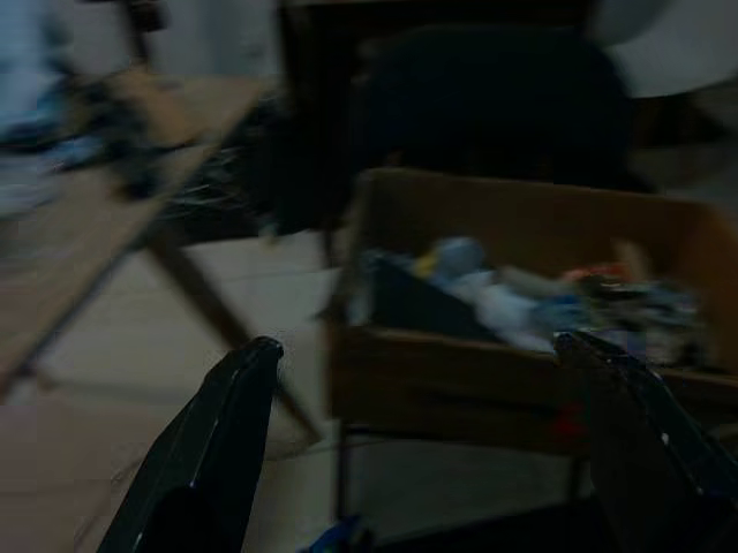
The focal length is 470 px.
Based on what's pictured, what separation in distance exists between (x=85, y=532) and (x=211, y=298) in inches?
22.50

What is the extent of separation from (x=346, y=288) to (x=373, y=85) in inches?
14.81

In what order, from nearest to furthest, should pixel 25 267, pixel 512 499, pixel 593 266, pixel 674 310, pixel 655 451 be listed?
pixel 655 451 → pixel 25 267 → pixel 674 310 → pixel 593 266 → pixel 512 499

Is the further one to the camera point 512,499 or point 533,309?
point 512,499

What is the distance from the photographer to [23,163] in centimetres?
37.2

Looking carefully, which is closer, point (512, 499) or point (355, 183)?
point (355, 183)

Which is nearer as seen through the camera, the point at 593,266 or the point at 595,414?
the point at 595,414

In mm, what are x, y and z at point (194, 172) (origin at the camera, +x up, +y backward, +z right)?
(87, -389, -148)

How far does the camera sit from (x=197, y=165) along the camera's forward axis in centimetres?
39.4

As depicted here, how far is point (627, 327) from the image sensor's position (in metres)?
0.60

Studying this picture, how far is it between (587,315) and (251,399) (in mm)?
617

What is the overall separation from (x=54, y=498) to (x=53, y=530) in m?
0.06

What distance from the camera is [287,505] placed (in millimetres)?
897

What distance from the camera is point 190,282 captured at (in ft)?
1.95

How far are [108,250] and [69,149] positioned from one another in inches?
5.99

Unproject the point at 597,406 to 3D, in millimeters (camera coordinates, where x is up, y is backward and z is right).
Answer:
(-25, -92, 44)

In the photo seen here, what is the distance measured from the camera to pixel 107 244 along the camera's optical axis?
307mm

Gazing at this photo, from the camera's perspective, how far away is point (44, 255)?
0.986 ft

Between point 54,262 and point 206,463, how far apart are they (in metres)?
0.29

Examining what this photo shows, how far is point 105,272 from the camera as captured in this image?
0.29m

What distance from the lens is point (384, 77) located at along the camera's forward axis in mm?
726

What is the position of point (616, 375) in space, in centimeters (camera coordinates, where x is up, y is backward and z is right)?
(-1.8, -8.6, 4.4)

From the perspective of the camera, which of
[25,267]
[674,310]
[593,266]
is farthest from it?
[593,266]
